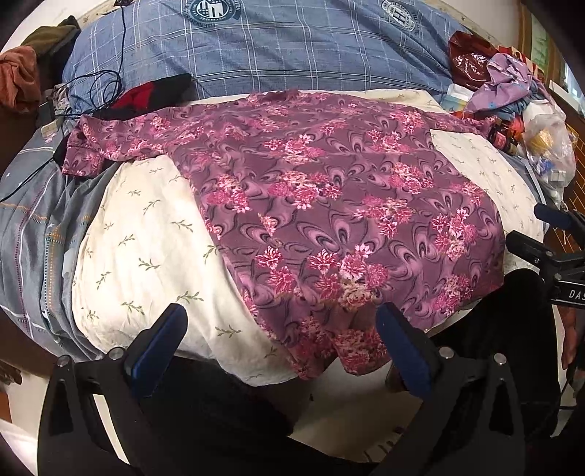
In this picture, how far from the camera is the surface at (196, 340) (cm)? 17.8
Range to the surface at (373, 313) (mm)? 178
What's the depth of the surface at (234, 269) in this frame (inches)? 7.3
